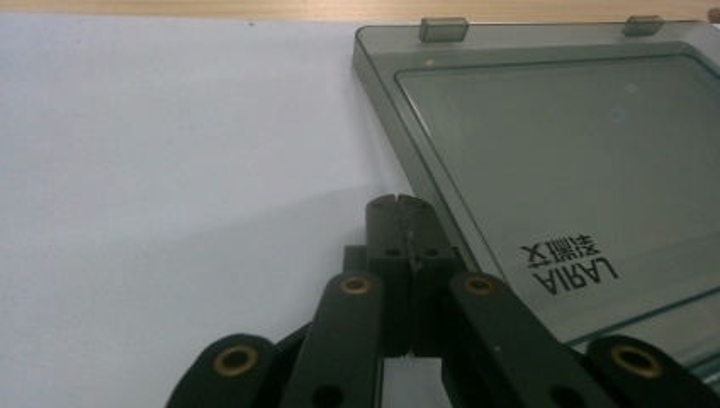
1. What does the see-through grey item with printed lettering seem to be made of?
It seems to be made of translucent plastic.
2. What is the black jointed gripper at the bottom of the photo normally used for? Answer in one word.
Grasping
3. What's the range from the camera to the box at (542, 160)? [mm] No need to be exact. Digits only.
143
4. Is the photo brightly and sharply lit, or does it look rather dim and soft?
It looks rather dim and soft, with muted colours and some grain.
5. The point at (506, 203) vs the point at (350, 274): is the first one nearer the camera? Yes or no?
No
